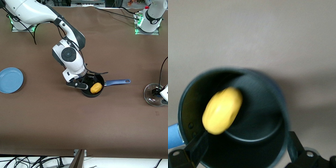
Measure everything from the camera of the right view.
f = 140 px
Work out how far left or right the potato near <222, 110> is from the claw.
4.2 cm to the left
whats the distance to the pot near <257, 147> from the gripper fingers
8.6 cm
How far past the fingertips, in the pointing direction, is the potato near <222, 110>?
4.3 cm
What is the up/down distance the TCP must travel in the tool frame to align with the potato near <222, 110>?
1.6 cm up
